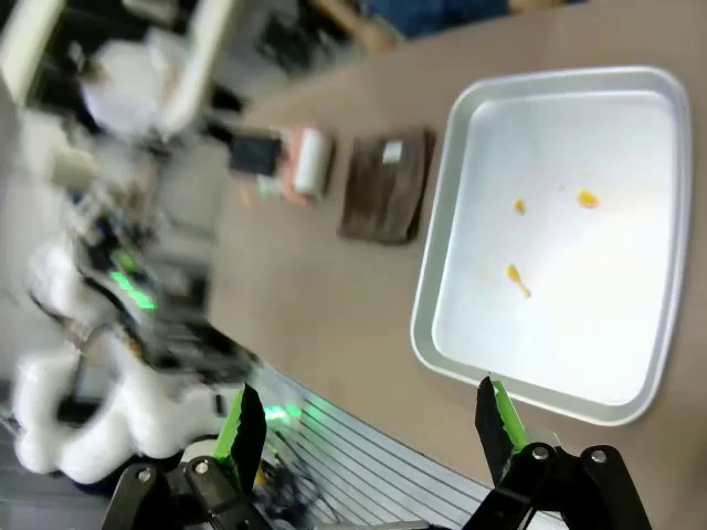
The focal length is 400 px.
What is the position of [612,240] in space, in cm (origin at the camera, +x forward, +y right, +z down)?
(34.1, 25.5, -3.2)

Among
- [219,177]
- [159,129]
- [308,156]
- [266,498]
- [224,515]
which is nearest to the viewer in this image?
[224,515]

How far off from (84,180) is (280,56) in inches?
124.85

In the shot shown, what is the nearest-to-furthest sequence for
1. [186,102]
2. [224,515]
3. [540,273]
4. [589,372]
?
[224,515] < [589,372] < [540,273] < [186,102]

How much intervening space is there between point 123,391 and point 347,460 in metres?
0.52

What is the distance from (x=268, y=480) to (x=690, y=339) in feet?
3.34

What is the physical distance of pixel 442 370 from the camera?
1.448ft

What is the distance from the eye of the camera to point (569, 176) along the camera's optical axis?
38.2 cm

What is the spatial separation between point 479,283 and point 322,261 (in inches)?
12.48

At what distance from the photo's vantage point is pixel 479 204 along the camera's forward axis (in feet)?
1.53

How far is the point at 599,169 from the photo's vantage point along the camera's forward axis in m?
0.35

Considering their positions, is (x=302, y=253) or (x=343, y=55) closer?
(x=302, y=253)

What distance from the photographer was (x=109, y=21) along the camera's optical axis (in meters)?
3.66

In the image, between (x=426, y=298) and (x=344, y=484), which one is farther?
(x=344, y=484)

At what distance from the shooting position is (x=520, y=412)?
38.9 centimetres

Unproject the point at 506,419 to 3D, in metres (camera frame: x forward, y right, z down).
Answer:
(0.107, 0.044, 0.043)

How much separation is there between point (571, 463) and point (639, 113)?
39.7 centimetres

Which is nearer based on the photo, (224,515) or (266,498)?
(224,515)

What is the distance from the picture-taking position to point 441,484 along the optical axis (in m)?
0.60

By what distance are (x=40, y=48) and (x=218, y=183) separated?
3.01 m

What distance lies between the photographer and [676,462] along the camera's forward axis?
25.1 centimetres

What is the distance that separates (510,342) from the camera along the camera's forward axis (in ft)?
1.35

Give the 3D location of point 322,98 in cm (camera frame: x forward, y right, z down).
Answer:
(76.9, -6.5, -35.4)
